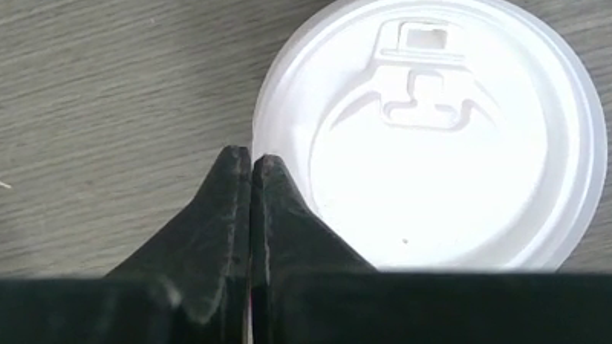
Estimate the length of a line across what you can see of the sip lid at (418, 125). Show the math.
Actual span ≈ 9.3 cm
Endpoints: (255, 123), (605, 129)
Span in pixels = √((605 − 255)² + (129 − 123)²) = 350 px
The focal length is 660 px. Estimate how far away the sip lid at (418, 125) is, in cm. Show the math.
Distance = focal length × actual span / span in pixels = 660 × 9.3 / 350 = 17.5 cm
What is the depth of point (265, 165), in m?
0.135
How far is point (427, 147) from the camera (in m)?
0.177
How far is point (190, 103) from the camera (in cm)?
22.1
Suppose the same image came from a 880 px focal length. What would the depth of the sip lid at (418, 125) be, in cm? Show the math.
Distance = focal length × actual span / span in pixels = 880 × 9.3 / 350 = 23.4 cm
